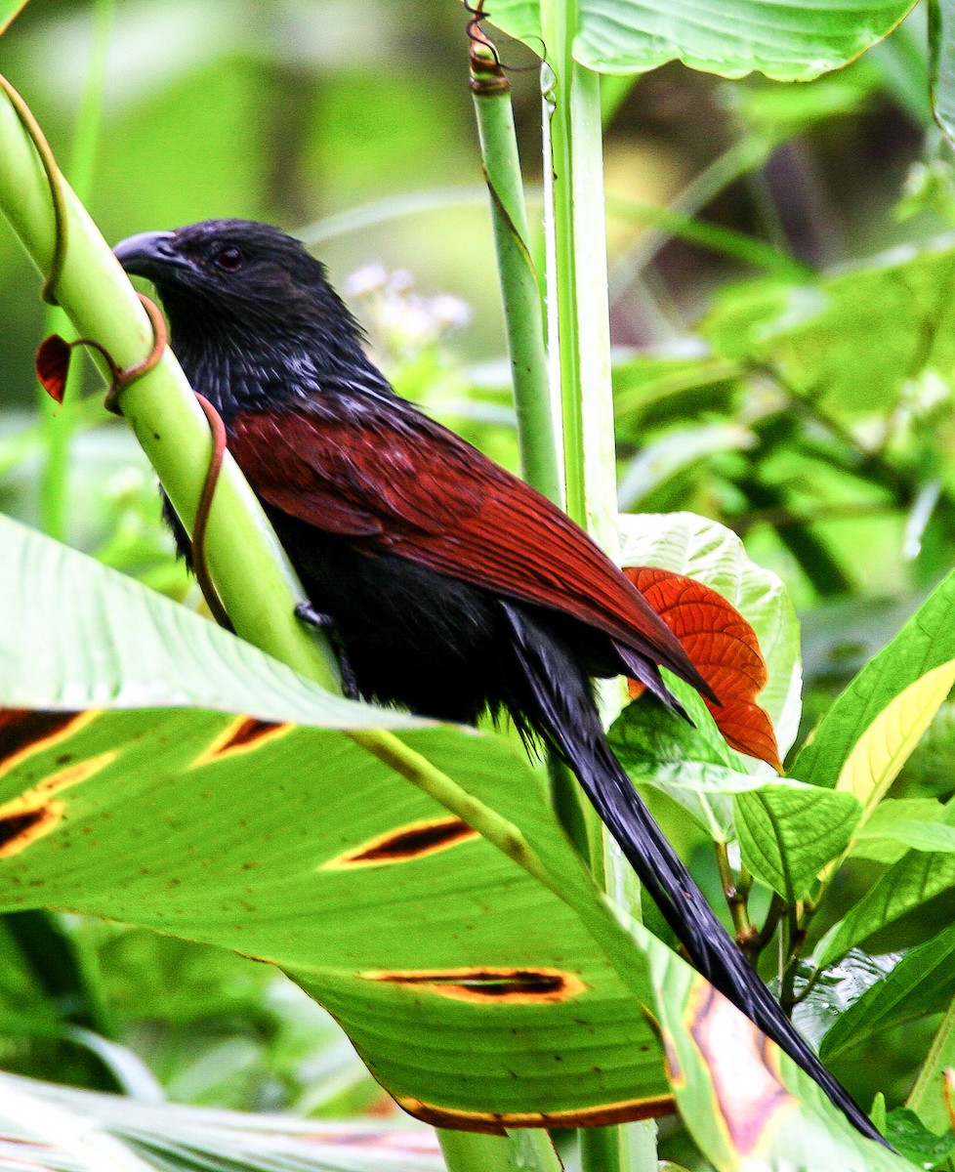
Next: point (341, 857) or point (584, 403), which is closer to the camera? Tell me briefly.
Looks like point (341, 857).

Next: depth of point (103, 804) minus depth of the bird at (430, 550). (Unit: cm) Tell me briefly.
-14 cm, approximately.

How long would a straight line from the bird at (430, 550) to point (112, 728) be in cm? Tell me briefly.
The distance is about 17 cm.

